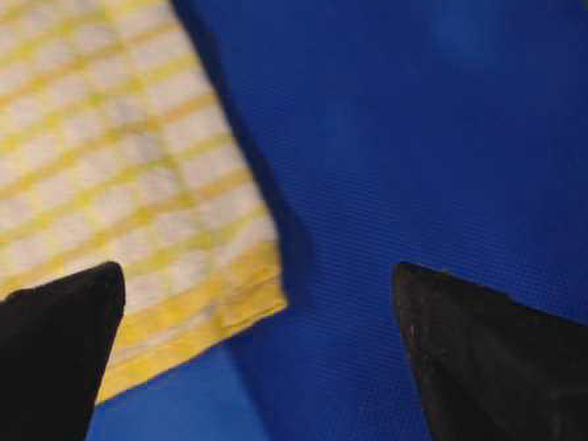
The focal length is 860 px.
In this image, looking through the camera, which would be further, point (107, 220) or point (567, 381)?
point (107, 220)

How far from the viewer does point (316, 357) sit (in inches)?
9.31

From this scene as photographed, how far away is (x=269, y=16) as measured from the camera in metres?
0.278

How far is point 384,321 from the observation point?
24.1cm

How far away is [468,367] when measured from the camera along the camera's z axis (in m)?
0.117

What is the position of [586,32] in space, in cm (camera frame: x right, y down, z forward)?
(9.3, -6.0, 27.9)

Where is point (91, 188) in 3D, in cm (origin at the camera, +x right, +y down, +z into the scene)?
(-5.9, -0.9, 24.8)

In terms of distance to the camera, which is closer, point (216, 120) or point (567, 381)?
point (567, 381)

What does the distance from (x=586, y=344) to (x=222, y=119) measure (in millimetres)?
173

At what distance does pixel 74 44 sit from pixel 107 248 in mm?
68

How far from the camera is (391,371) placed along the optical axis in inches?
9.27

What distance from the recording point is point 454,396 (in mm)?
135

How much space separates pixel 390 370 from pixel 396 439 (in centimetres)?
1.9

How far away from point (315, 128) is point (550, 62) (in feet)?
0.257

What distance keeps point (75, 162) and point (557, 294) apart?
144mm

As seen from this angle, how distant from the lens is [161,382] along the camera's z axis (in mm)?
232

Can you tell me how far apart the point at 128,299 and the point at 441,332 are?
0.126 m

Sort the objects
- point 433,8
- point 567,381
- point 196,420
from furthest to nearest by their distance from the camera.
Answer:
point 433,8 > point 196,420 > point 567,381

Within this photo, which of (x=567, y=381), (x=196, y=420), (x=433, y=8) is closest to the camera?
(x=567, y=381)

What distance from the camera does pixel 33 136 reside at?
0.254 meters

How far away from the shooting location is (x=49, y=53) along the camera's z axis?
0.264m

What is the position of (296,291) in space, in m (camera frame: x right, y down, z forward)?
(0.001, 0.020, 0.244)

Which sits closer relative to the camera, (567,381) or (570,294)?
(567,381)
